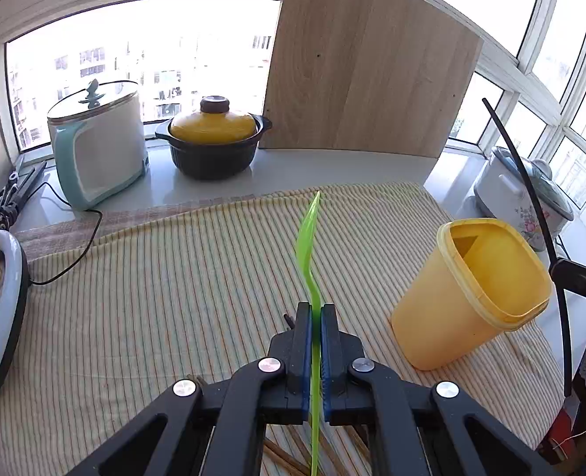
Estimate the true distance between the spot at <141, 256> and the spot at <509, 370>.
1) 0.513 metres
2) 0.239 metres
1

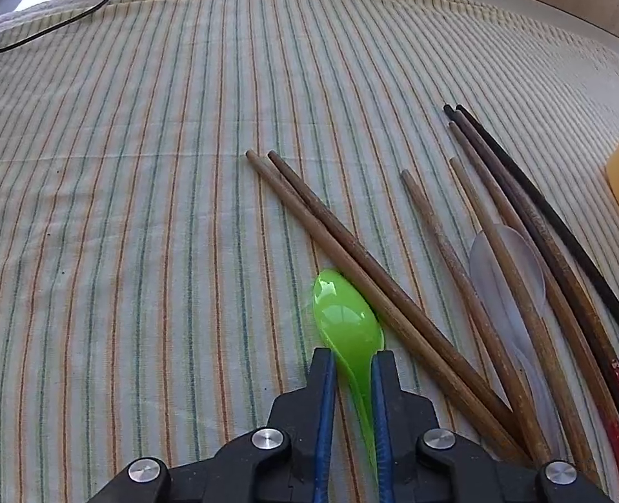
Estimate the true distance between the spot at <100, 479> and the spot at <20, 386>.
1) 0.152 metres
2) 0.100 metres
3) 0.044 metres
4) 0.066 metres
3

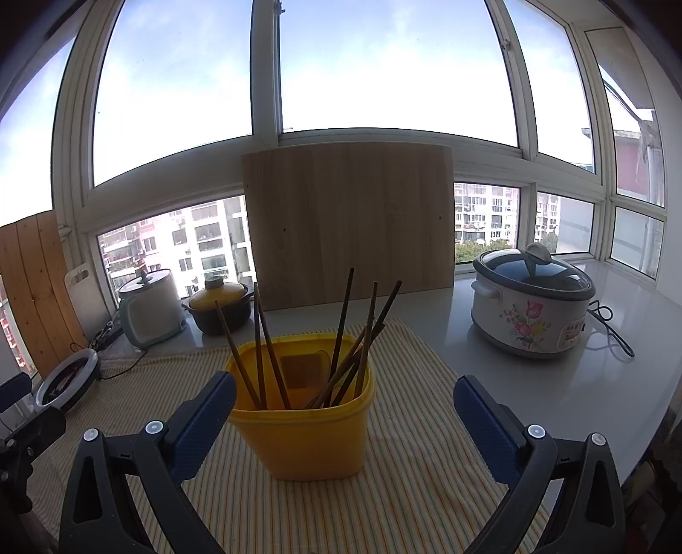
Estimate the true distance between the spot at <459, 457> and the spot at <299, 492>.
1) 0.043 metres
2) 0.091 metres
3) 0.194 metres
3

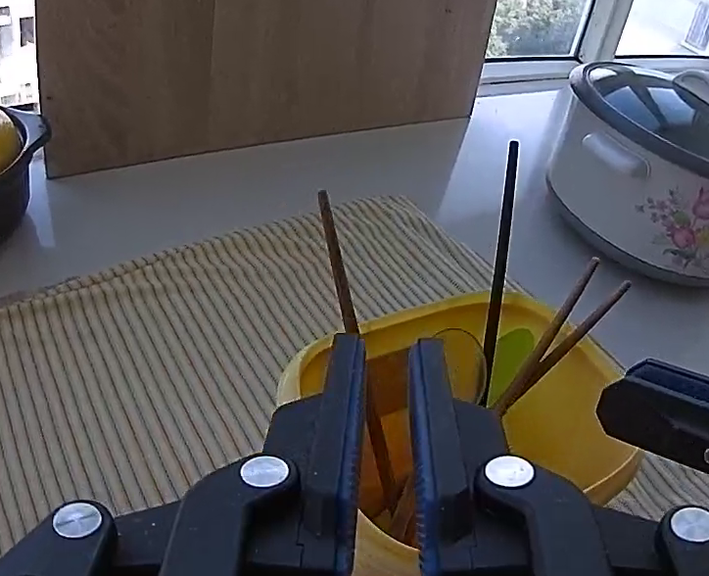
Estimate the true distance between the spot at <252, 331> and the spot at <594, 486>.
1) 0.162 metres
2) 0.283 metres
2

